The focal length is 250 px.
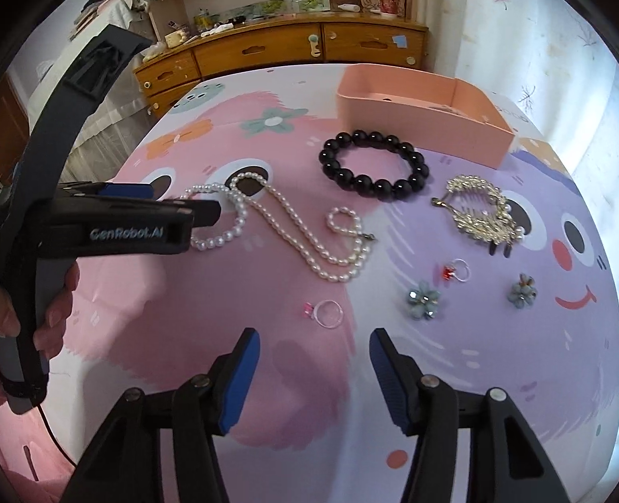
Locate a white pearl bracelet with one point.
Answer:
(229, 229)

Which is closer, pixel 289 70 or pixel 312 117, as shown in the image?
pixel 312 117

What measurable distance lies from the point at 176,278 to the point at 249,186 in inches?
3.87

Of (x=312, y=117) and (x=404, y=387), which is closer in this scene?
(x=404, y=387)

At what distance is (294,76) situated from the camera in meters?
0.339

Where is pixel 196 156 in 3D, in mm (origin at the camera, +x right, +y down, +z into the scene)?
(-128, -109, 243)

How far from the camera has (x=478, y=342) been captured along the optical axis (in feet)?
0.395

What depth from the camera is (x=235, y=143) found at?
0.797 feet

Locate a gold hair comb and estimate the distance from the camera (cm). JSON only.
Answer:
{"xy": [478, 211], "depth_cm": 16.7}

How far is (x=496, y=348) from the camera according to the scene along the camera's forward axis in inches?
4.54

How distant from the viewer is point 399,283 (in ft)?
0.481

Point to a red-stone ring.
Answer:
(456, 270)

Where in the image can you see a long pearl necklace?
(314, 249)

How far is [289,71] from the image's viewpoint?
35.9 cm

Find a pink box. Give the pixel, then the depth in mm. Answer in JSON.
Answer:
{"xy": [422, 109], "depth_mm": 174}

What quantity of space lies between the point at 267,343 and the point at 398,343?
0.077m

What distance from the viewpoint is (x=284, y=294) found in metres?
0.151

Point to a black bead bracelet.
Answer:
(374, 165)

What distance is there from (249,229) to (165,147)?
0.216m

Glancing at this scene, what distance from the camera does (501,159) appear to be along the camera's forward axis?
0.181m

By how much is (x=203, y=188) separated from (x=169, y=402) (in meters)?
0.189

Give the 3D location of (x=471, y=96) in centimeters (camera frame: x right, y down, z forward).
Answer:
(20.6, -20.7, 21.9)

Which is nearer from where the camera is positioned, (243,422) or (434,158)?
(243,422)
